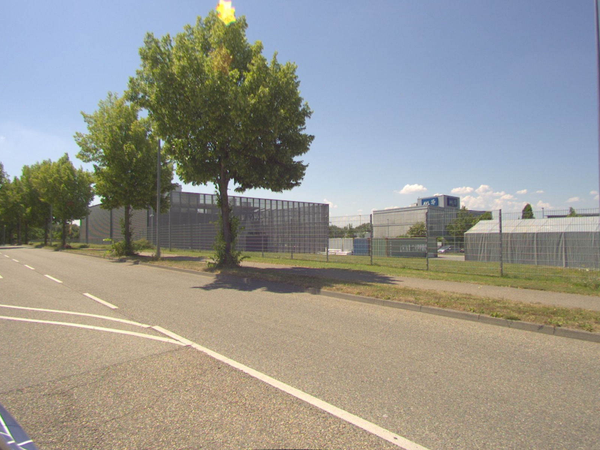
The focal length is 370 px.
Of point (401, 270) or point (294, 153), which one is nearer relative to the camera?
point (294, 153)

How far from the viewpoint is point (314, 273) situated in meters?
13.2

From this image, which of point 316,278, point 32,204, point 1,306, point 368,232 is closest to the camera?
point 1,306

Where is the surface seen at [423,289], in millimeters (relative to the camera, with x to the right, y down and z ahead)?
(2933, 1489, 8951)

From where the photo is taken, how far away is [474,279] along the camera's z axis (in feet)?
37.5

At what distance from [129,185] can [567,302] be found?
18731mm

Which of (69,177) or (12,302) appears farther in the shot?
(69,177)

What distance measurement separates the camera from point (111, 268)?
1648cm

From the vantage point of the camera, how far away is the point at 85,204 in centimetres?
3505

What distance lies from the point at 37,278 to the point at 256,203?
47371 mm

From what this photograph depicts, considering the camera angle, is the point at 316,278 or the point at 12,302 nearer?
the point at 12,302

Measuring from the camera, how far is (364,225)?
1584cm

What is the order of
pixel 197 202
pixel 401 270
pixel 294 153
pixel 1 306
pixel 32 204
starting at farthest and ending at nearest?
pixel 197 202, pixel 32 204, pixel 401 270, pixel 294 153, pixel 1 306

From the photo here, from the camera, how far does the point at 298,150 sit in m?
12.4

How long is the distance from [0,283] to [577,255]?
3693 centimetres

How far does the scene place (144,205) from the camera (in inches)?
847

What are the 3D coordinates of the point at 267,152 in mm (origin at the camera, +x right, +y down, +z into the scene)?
(-1018, -2215, 11710)

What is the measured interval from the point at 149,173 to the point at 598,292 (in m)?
18.7

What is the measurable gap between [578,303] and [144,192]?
60.5ft

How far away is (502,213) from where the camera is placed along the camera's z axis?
11.9 meters

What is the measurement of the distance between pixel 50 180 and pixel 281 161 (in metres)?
30.1

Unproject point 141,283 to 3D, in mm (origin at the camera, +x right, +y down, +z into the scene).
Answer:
(-4835, 1719, 11272)

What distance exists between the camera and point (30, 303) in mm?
8084
